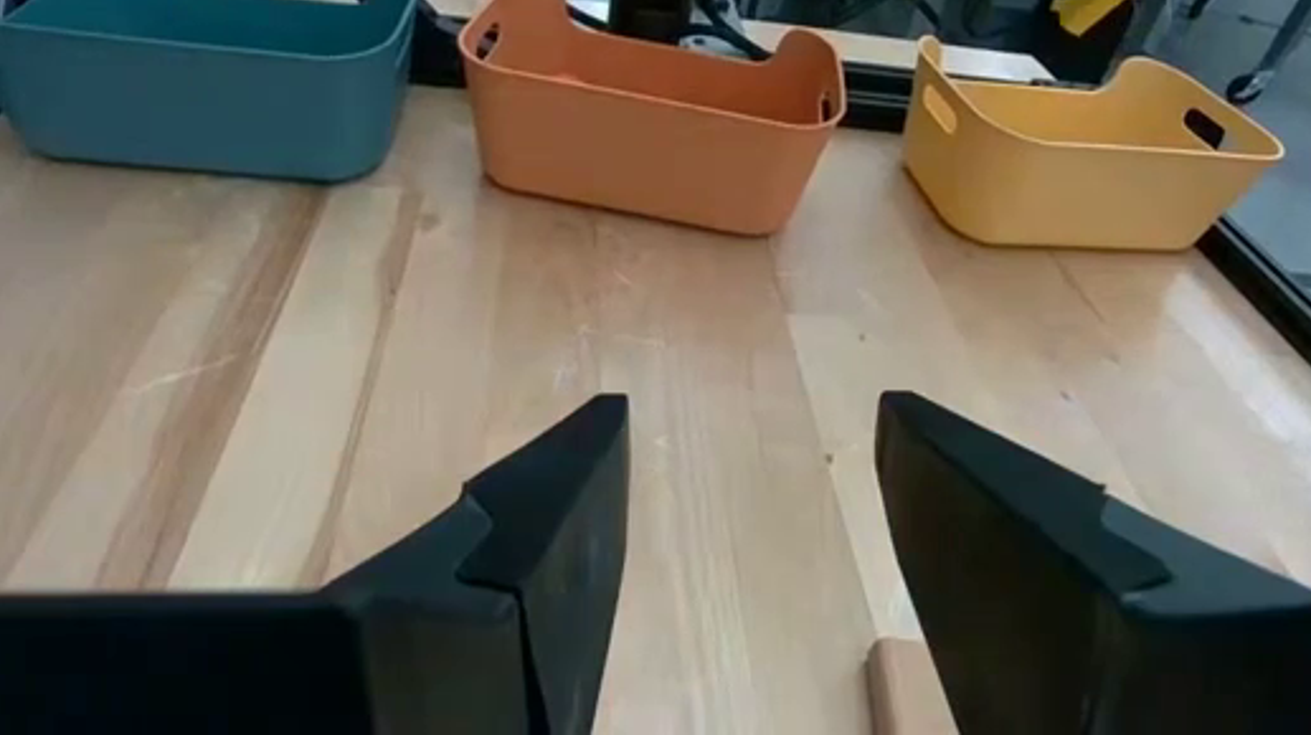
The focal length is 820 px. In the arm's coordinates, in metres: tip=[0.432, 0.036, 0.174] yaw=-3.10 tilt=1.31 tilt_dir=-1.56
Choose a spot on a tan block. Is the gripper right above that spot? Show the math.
Tan block: pixel (904, 693)
Where the gripper would land: below the image
Gap right in the image ≈ 0.080 m
Gap up in the image ≈ 0.055 m
Image right, in the arm's axes = (cos(yaw), sin(yaw)) = (cos(-3.10), sin(-3.10)) = (-0.999, -0.042)
Image up, in the arm's axes = (-sin(yaw), cos(yaw)) = (0.042, -0.999)
Move = gap right × image right + gap up × image up = 0.080 × (-0.999, -0.042) + 0.055 × (0.042, -0.999) = (-0.078, -0.058) m
Target = tip + move = (0.432, 0.036) + (-0.078, -0.058) = (0.354, -0.022) m
Distance to move = √((-0.078)² + (-0.058)²) = 0.097 m
Lined up (within 0.02 m)? 0.097 ≥ 0.02, so no
